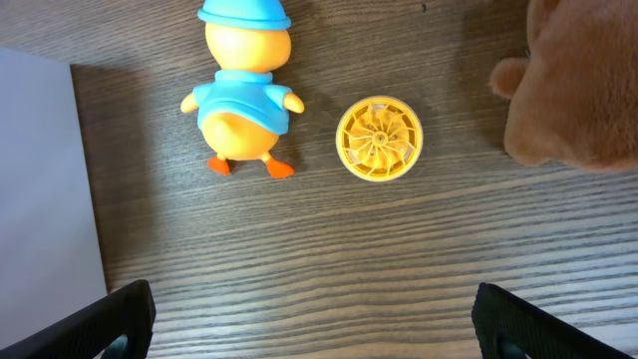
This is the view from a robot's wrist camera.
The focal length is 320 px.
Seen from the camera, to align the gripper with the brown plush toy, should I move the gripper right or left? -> Right.
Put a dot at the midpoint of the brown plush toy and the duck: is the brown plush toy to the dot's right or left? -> Right.
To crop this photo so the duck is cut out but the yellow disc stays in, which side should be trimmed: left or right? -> Left.
